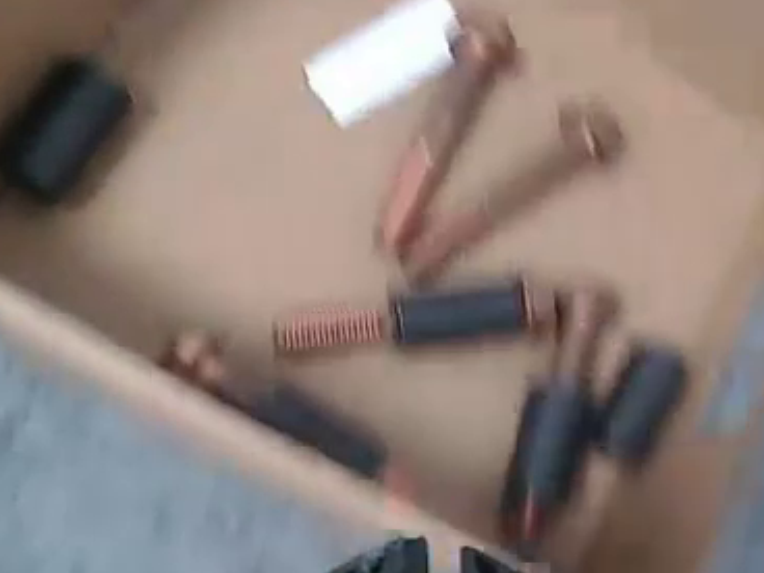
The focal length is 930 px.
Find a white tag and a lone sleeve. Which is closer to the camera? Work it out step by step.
White tag: at (380, 57), depth ~ 26.9 cm
Lone sleeve: at (65, 123), depth ~ 22.8 cm
Compare the depths: 22.8 < 26.9
Closer to the camera: lone sleeve
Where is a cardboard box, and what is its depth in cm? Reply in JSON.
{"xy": [214, 227], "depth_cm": 25.0}
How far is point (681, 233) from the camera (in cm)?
28.6
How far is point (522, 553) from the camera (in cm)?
24.9
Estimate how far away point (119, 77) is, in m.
0.250
